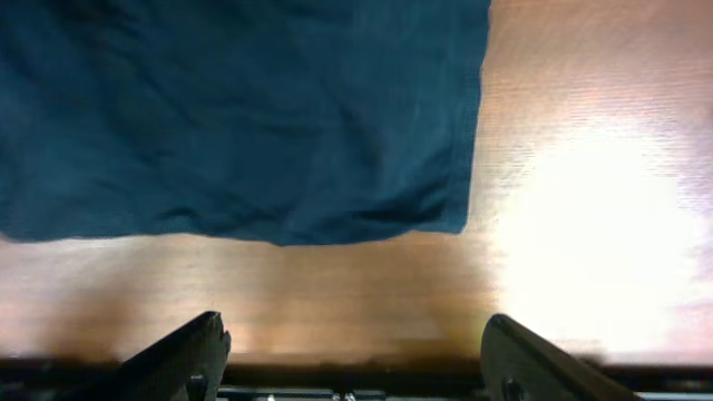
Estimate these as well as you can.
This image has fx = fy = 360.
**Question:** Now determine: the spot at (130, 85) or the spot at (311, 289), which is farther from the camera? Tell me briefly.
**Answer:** Looks like the spot at (311, 289).

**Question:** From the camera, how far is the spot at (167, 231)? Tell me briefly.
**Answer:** Somewhere near 28.5 centimetres.

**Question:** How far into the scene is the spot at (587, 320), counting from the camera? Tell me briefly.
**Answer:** I'd say 28.3 centimetres.

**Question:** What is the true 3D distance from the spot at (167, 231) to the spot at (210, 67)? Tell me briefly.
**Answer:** The distance is about 13.7 centimetres.

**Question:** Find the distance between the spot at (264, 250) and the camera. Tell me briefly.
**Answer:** About 28.7 centimetres from the camera.

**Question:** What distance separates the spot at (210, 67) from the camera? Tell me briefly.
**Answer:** The spot at (210, 67) sits about 22.3 centimetres away.

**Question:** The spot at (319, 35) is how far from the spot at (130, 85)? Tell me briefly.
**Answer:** That's roughly 13.0 centimetres.

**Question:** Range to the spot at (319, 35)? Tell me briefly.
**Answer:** It's 20.7 centimetres away.

